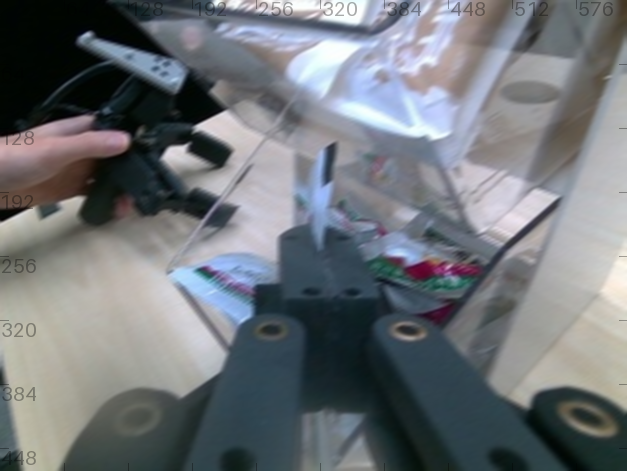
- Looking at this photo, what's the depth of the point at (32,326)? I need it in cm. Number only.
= 30.3
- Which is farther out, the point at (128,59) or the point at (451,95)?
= point at (128,59)
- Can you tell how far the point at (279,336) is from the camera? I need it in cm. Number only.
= 7.1
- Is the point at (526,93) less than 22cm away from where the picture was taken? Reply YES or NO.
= YES.
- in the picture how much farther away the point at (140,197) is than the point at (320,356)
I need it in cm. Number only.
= 23.1
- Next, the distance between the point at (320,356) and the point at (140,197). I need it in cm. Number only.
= 27.2
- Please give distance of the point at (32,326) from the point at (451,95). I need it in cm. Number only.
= 33.6
